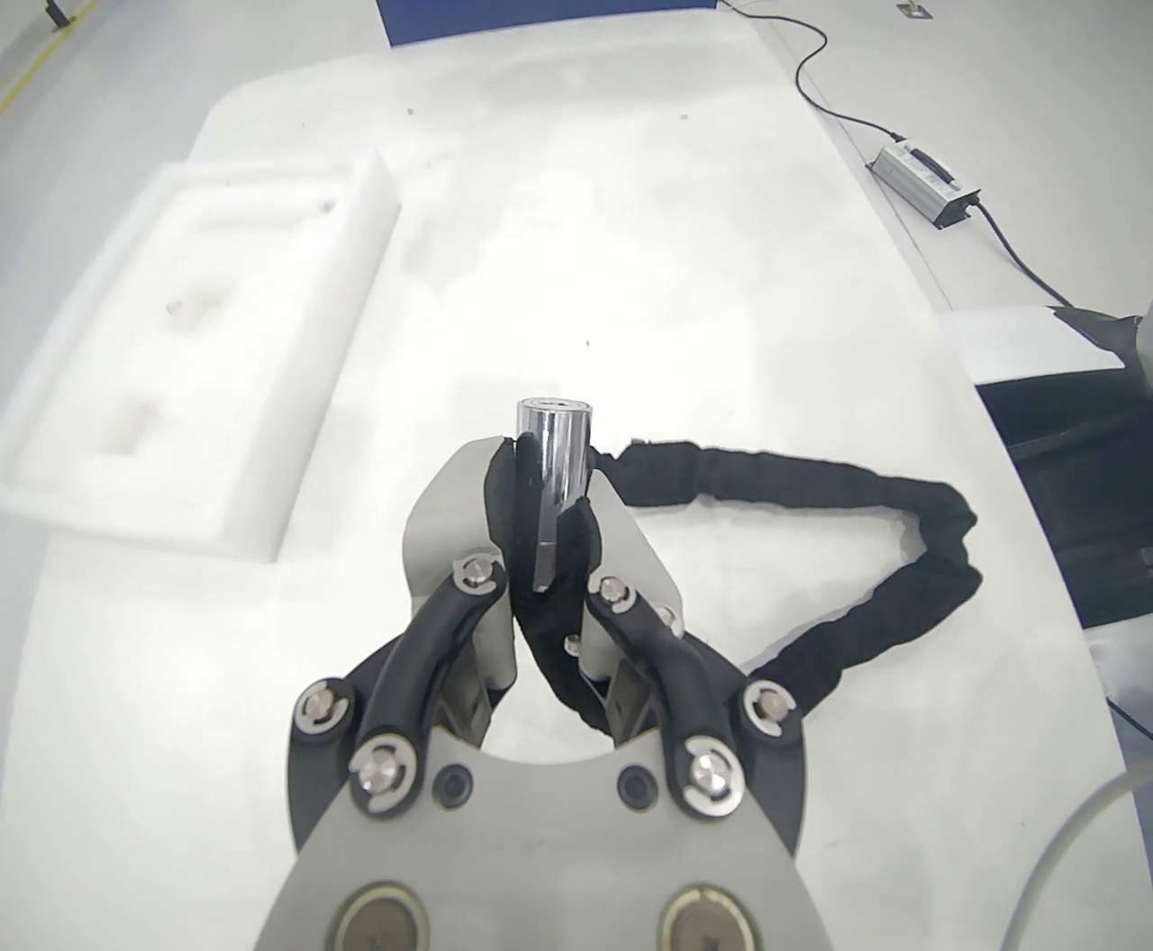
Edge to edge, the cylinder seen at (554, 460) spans 1.7 cm.
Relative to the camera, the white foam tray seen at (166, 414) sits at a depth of 24.4 cm.
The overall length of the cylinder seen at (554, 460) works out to 4.8 cm.
